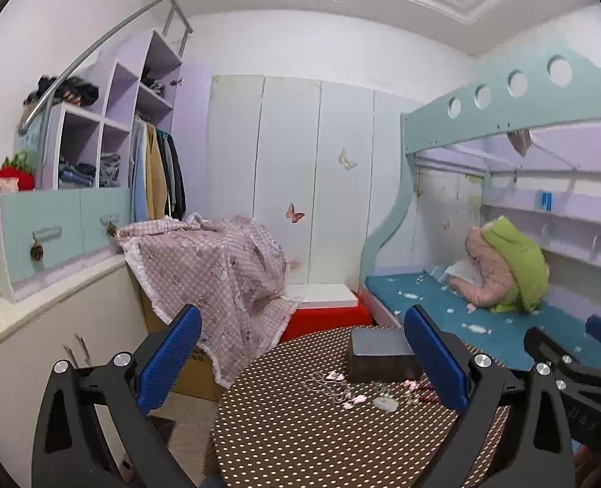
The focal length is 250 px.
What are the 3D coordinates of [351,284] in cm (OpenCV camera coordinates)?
(37.1, 29.9, 181.0)

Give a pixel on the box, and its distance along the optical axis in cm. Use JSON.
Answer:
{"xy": [381, 360], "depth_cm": 38.4}

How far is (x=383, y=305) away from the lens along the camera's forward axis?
139.6cm

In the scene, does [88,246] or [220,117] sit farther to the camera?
[220,117]

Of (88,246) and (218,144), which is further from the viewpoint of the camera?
(218,144)

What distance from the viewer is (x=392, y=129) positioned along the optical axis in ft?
5.284

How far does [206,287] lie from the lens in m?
0.916

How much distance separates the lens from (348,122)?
1.576 meters

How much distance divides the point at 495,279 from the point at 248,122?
6.004 feet

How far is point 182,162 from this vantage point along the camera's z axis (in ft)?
4.699

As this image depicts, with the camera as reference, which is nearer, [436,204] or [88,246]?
[88,246]

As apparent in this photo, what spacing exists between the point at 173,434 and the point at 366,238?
66.53 inches

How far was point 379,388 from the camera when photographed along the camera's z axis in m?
0.379

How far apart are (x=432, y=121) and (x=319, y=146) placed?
0.760 meters

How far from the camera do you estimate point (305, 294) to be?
1598 millimetres

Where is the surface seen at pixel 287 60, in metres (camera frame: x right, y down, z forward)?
(-0.094, -1.297, 1.446)

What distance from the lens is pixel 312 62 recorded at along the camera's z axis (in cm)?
146.6

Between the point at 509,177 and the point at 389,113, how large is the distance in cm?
113.2

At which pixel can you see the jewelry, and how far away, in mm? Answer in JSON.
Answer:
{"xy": [359, 398], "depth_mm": 351}
